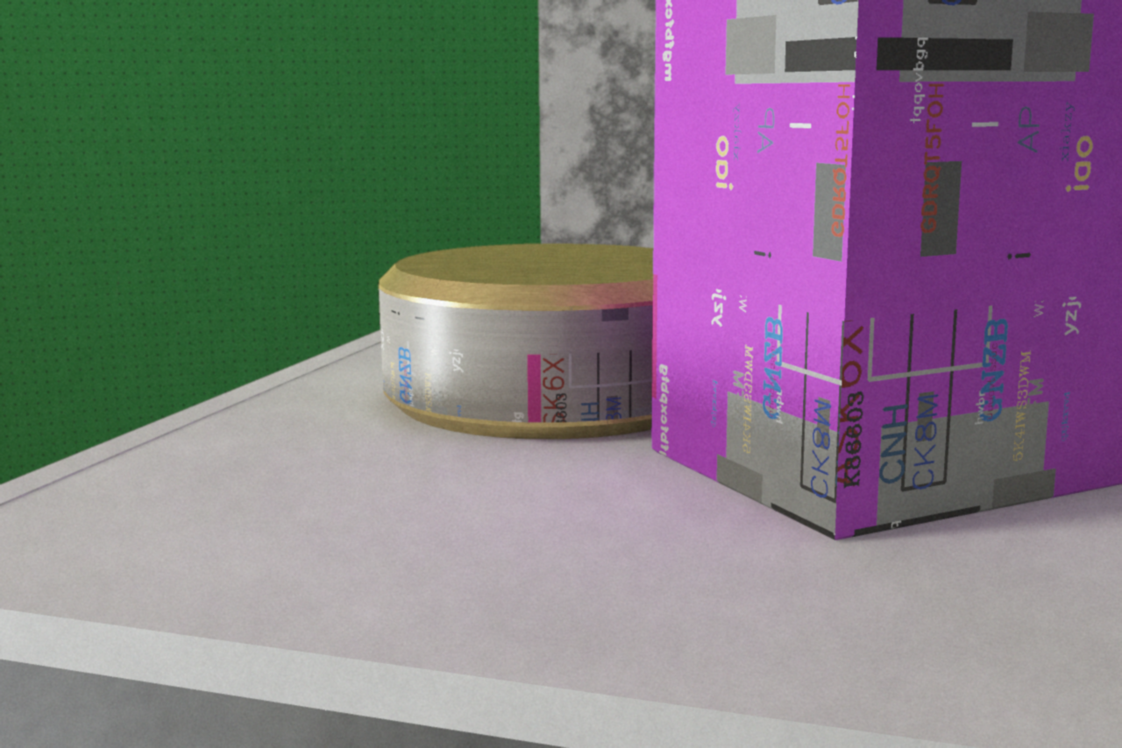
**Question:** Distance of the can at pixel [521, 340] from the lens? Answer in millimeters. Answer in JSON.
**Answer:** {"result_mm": 274}

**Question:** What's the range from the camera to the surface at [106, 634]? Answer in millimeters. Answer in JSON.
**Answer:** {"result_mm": 186}

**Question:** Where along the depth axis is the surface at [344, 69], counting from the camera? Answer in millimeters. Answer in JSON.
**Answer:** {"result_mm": 2777}

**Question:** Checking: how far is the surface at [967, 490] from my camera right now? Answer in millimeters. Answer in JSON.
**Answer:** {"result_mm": 228}

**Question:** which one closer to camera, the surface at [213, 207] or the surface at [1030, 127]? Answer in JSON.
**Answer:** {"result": "surface at [1030, 127]"}

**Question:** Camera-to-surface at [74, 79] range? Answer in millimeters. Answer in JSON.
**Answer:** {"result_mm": 2654}

